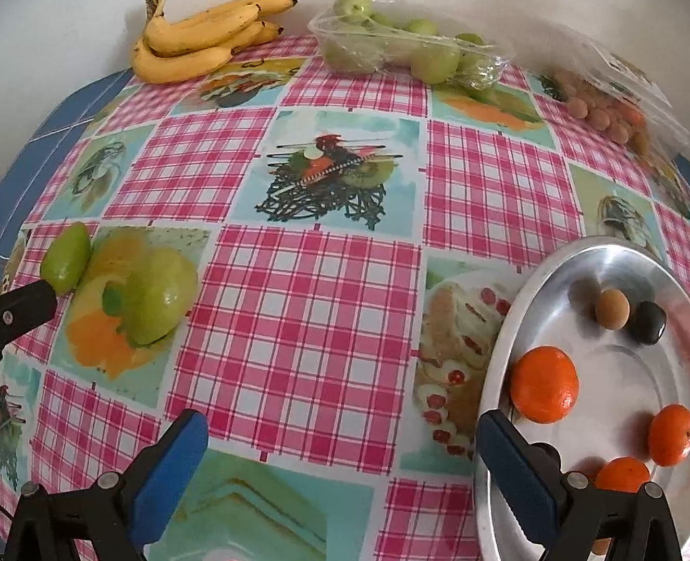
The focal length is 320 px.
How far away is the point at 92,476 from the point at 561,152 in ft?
1.411

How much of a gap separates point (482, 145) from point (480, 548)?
0.257 metres

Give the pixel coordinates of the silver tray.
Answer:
(493, 489)

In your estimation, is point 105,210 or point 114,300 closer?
point 114,300

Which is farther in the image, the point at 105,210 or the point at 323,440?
the point at 105,210

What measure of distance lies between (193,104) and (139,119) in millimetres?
72

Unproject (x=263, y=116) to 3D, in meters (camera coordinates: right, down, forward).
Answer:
(-0.068, -0.142, 0.242)

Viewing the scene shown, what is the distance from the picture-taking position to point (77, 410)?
14.1 centimetres

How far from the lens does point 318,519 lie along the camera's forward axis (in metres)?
0.119

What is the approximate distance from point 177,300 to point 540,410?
184 millimetres

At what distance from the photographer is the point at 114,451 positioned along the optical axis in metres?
0.131

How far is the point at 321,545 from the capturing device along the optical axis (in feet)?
0.370

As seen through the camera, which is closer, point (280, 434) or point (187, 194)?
point (280, 434)

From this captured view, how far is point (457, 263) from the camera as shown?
176 mm

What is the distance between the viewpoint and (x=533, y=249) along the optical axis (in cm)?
18.0

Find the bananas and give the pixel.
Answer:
(201,38)

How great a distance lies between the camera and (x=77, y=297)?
0.583 feet

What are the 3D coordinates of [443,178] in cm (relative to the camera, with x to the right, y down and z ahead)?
(6.7, -7.1, 20.4)

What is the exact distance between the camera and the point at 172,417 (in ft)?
0.466
